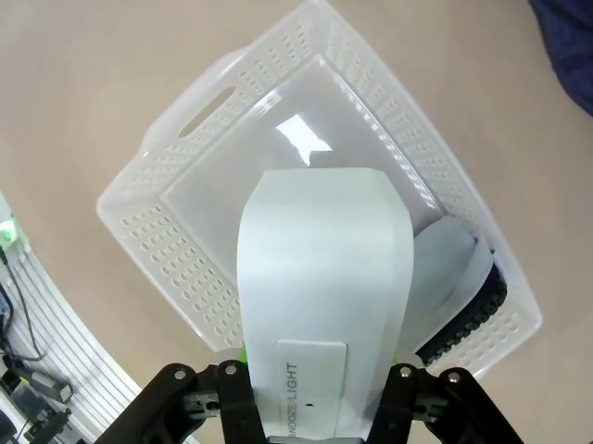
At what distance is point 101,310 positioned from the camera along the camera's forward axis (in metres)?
0.32

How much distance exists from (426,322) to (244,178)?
0.597 ft

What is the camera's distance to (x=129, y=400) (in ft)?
1.73

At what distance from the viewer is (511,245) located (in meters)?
0.27

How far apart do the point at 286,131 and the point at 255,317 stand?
8.00 inches

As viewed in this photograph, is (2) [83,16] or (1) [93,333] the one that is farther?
(1) [93,333]

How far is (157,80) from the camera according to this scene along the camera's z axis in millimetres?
267

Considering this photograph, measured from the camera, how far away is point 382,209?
90mm

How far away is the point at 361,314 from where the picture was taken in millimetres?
90

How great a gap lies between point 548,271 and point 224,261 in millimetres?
321

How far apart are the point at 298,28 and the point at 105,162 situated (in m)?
0.22

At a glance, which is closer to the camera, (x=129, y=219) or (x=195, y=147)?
(x=129, y=219)

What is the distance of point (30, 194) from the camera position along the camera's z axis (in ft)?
0.99

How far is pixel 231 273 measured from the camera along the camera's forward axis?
0.30m

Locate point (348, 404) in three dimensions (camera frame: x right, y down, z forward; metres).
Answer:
(0.018, 0.062, 0.106)

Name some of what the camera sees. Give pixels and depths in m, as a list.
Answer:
- grey pouch [454,264]: 0.210 m
- white box [236,185]: 0.279 m

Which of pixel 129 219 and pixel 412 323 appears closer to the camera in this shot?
pixel 412 323

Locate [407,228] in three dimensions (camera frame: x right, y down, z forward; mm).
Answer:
(30, -1, 88)
